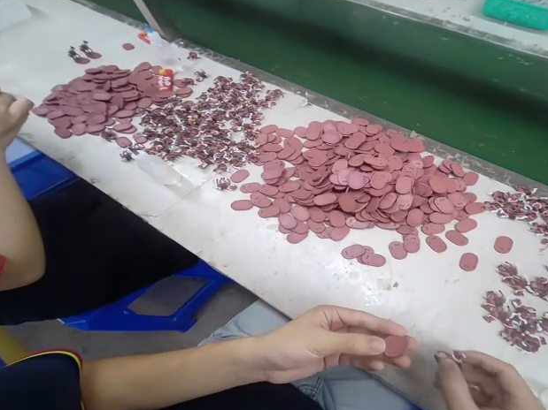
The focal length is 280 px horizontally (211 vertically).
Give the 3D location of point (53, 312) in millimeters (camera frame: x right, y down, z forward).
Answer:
(-429, 290, 644)

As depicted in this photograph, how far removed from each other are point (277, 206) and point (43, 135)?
0.50 metres

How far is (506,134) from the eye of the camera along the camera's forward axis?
1.420 ft

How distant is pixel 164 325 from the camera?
1.01 m

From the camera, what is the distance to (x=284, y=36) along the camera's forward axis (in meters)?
0.67

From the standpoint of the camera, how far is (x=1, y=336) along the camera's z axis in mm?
1490

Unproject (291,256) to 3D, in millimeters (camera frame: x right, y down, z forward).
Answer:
(28, 99, 397)

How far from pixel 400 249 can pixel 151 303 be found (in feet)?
3.61

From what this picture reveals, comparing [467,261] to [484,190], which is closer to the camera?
[467,261]

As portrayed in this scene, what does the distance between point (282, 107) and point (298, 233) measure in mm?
330

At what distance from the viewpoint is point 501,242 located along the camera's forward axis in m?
0.34

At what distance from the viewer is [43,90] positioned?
68.9 centimetres

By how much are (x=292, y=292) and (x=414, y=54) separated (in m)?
0.69

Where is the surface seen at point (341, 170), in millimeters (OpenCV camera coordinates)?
(100, -67, 400)

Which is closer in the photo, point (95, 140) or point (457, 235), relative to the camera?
point (457, 235)

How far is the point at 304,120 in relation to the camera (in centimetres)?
51.6

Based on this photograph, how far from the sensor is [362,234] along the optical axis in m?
0.39

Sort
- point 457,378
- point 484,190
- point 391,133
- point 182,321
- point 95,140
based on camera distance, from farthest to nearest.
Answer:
1. point 182,321
2. point 95,140
3. point 391,133
4. point 484,190
5. point 457,378

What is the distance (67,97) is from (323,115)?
0.51 meters

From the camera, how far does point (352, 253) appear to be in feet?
1.23

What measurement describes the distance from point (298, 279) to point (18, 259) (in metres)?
0.41

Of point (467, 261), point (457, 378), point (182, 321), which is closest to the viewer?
point (457, 378)
